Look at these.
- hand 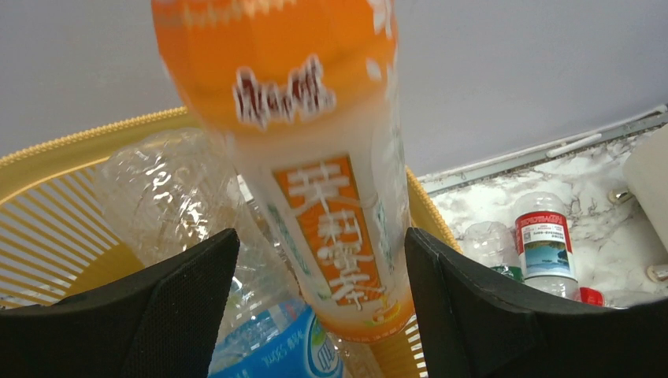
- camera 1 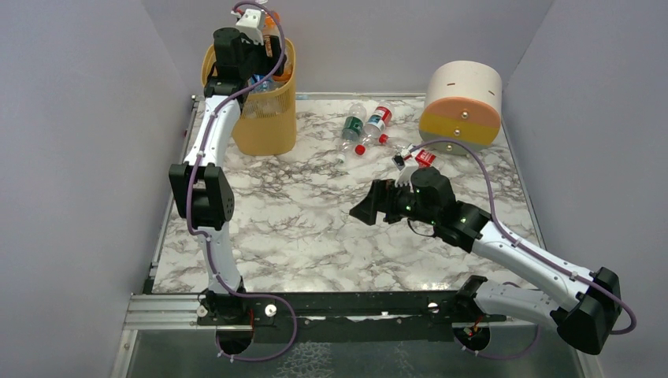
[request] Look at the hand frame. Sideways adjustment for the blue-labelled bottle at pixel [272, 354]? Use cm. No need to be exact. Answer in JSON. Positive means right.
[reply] {"right_cm": -2}
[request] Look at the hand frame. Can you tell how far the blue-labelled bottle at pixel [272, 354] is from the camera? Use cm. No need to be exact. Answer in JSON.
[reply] {"estimate_cm": 15}
